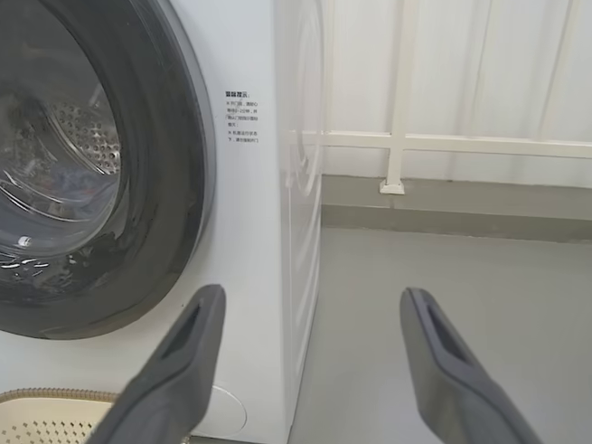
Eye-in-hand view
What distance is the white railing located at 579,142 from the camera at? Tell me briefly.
Somewhere near 112 centimeters.

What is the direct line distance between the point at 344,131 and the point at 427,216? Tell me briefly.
30 centimeters or so.

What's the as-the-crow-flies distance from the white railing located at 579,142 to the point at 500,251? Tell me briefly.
I get 36 centimeters.

